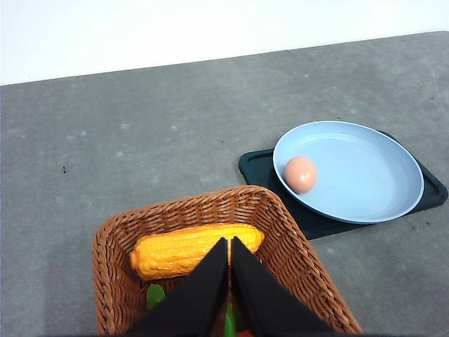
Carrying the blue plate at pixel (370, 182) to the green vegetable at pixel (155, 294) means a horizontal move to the left in the frame.
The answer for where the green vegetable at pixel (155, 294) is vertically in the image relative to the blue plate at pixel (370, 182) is down.
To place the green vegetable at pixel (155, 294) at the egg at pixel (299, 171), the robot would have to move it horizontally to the right in the image.
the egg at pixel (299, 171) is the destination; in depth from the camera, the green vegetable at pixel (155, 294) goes farther
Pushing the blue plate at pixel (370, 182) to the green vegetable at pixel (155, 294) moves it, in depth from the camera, closer
